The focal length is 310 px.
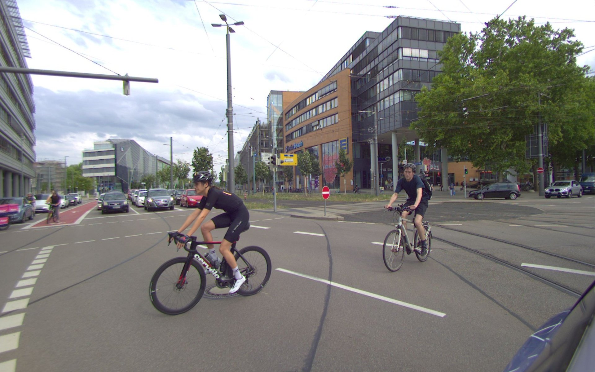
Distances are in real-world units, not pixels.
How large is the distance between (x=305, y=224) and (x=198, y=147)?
2430cm

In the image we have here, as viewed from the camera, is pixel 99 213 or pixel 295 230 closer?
pixel 295 230

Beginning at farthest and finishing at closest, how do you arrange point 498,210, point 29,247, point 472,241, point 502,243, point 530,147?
1. point 530,147
2. point 498,210
3. point 29,247
4. point 472,241
5. point 502,243

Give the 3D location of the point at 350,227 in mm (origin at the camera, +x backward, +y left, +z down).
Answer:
(-10930, -2004, 1521)

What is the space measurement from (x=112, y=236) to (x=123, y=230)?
4.37 feet

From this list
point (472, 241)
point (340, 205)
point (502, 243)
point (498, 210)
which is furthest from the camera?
point (340, 205)

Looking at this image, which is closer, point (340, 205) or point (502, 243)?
point (502, 243)

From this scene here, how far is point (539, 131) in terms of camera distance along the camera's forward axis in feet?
111

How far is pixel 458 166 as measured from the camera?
7684cm

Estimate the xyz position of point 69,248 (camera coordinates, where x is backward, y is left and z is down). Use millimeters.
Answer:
(-8663, 6314, 1791)

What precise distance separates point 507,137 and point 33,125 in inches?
3240

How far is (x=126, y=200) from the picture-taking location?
2206cm

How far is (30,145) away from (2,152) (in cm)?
3152

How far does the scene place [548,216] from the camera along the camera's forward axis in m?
12.9

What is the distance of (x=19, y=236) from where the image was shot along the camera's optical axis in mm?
11425

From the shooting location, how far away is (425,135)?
39.8 m

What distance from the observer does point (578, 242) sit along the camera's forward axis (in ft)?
24.9

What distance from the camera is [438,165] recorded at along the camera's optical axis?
77158mm

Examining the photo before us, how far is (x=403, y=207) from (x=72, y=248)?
352 inches

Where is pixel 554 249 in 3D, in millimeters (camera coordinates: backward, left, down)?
(-6939, -5880, 1443)

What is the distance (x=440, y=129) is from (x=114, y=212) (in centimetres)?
3457

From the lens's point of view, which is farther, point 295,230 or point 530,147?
point 530,147

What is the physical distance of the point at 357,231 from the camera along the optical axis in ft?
33.0
